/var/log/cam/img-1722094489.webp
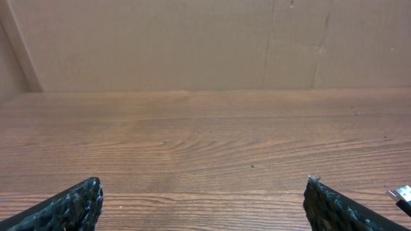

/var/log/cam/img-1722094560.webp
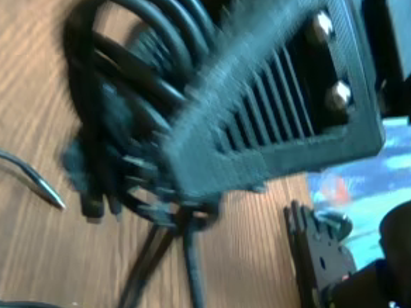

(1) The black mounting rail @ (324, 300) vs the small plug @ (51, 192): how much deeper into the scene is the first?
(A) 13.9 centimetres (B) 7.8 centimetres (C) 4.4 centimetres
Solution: (B)
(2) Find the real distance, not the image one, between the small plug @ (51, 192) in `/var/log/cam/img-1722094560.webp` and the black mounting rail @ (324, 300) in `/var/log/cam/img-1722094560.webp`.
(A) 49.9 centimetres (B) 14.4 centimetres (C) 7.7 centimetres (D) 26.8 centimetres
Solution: (D)
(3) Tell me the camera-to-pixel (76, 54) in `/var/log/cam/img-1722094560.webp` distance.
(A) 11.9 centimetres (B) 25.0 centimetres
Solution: (A)
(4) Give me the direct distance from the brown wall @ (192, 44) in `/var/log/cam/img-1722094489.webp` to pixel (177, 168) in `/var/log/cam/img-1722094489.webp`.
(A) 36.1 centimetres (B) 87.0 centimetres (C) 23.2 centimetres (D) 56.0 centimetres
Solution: (A)
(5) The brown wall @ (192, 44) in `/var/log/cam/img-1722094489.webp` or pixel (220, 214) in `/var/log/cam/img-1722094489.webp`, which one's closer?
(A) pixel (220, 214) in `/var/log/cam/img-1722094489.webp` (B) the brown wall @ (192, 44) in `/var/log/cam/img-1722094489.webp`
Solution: (A)
